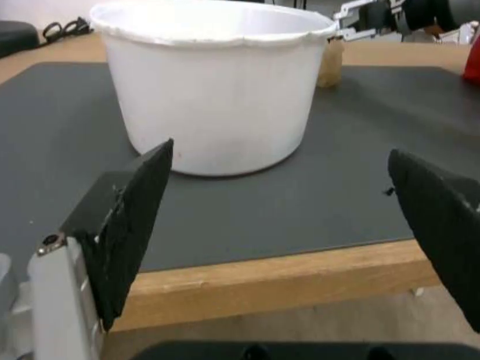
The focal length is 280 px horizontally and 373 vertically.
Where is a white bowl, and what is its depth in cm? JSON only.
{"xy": [215, 76], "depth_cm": 20.6}
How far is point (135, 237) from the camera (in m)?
0.095
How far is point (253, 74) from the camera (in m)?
0.214
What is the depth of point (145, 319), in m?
0.167
